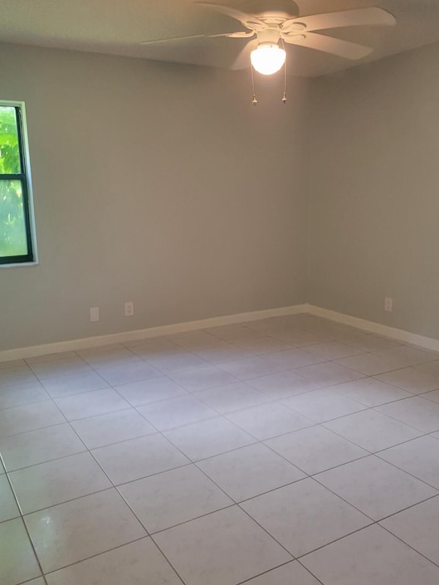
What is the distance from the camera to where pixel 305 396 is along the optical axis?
10.2 feet

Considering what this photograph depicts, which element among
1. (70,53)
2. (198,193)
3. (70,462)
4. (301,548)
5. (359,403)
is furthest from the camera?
(198,193)

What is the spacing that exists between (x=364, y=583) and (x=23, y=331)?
3.06 metres

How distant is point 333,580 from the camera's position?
1.64 meters

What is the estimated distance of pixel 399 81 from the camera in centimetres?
397

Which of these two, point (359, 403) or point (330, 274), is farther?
point (330, 274)

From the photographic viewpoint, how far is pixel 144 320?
4.36 m

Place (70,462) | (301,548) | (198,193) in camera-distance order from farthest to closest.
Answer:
(198,193) > (70,462) > (301,548)

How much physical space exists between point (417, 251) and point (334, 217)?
0.98 metres

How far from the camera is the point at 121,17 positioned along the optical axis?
3.00 m

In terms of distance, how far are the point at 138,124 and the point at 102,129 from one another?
0.31 m

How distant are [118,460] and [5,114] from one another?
2.69 metres

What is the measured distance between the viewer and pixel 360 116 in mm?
4363

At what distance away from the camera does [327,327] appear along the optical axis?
15.4 feet

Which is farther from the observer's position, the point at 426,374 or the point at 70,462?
the point at 426,374

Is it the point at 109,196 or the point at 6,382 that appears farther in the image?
the point at 109,196

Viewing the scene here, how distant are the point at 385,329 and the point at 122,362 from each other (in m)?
2.29

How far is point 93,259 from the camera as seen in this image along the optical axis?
4.03 metres

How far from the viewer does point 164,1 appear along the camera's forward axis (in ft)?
8.99

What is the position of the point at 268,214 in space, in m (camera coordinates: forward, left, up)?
(4.80, -0.47, 0.76)

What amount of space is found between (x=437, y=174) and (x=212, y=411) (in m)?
2.51

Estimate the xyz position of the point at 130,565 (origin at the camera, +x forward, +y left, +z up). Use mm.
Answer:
(1712, 305, -938)

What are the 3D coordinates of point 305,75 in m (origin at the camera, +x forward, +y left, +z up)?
(4.65, -0.81, 2.05)
